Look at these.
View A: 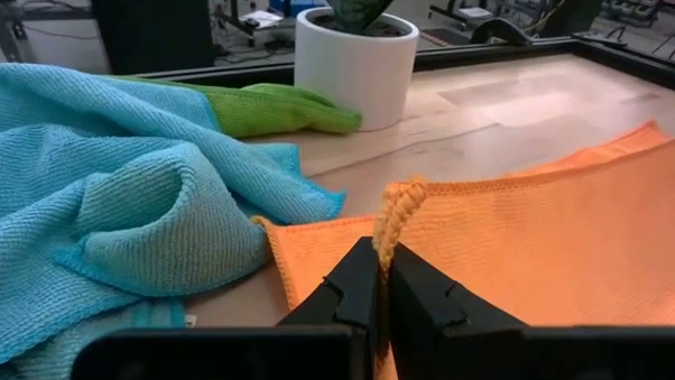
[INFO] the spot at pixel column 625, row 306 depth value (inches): 7
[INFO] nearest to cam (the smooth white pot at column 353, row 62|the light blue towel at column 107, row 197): light blue towel
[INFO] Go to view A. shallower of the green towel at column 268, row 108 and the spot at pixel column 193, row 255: spot at pixel column 193, row 255
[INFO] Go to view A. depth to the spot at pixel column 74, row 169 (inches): 7
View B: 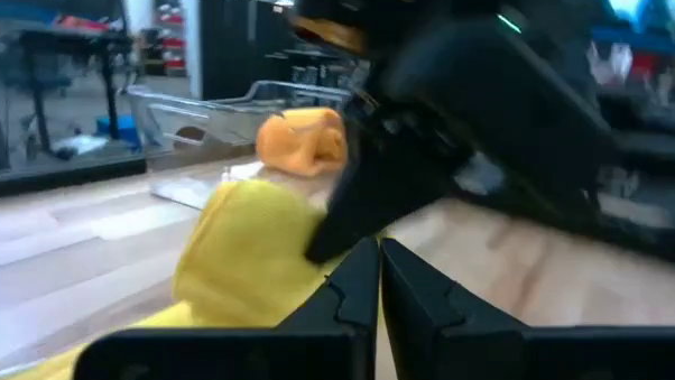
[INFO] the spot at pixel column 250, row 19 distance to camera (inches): 151
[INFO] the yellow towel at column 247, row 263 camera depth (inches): 7
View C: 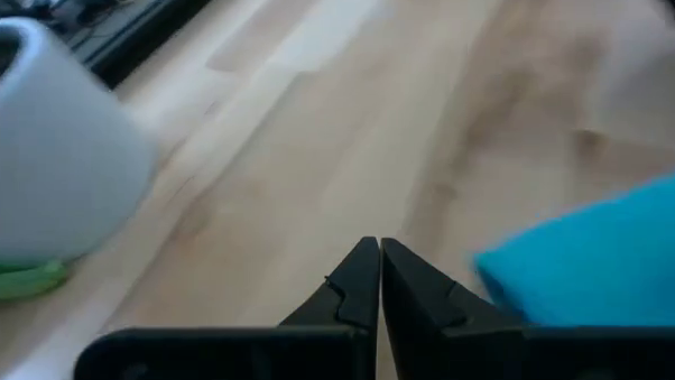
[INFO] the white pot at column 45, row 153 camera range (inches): 6
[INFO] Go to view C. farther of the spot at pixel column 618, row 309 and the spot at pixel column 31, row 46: spot at pixel column 31, row 46
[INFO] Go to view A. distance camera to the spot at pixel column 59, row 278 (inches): 5
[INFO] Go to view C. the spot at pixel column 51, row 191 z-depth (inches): 6
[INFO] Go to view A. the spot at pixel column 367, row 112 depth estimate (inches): 11
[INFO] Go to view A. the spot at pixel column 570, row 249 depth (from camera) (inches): 8
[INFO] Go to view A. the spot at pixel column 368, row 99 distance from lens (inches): 11
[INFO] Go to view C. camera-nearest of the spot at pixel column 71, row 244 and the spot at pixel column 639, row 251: spot at pixel column 639, row 251
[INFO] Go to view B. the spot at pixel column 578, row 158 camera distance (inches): 3
